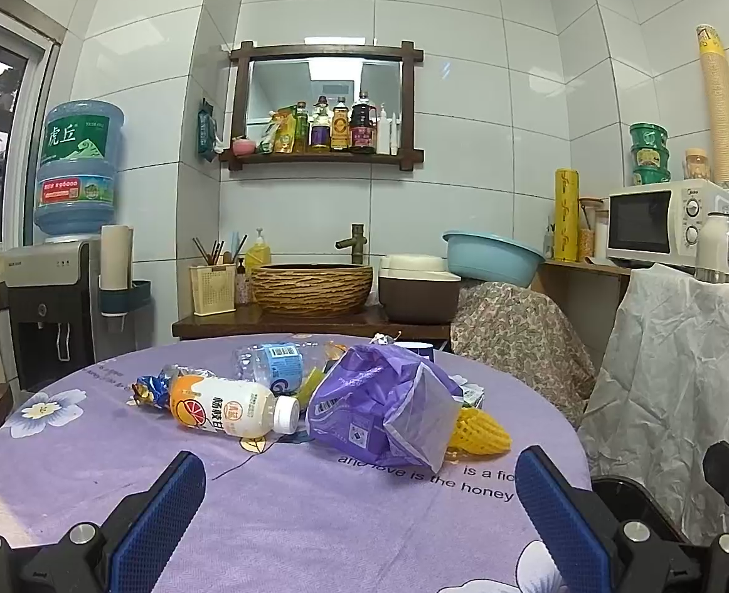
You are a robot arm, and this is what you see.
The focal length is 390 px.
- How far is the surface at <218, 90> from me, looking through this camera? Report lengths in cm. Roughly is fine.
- 125 cm
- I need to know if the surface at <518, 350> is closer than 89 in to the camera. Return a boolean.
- true
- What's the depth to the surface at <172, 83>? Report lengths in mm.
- 964 mm
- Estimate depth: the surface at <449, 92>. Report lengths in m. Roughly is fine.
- 1.41 m
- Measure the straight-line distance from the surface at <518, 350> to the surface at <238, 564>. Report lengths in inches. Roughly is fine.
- 39 in
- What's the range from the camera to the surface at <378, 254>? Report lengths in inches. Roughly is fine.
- 58 in
